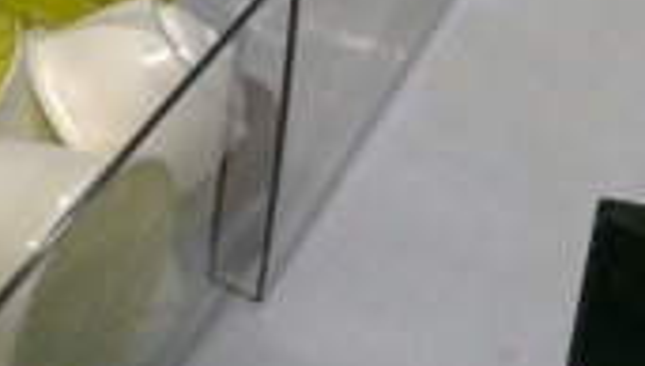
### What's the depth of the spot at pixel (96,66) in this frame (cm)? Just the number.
16.3

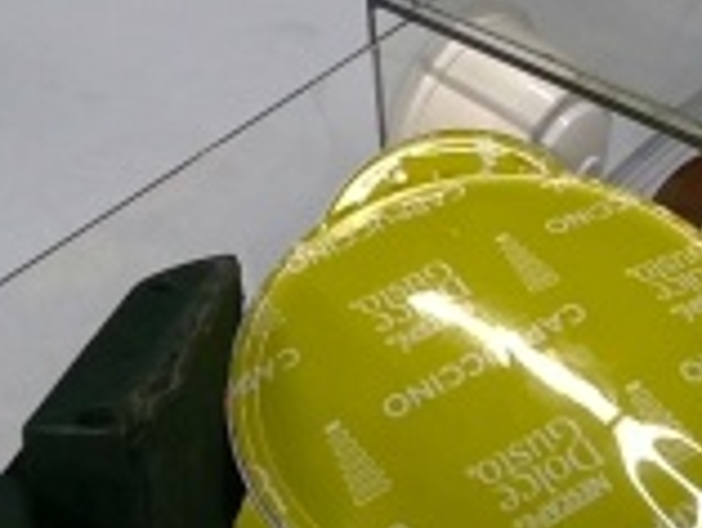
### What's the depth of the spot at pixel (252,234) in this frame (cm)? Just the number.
18.5

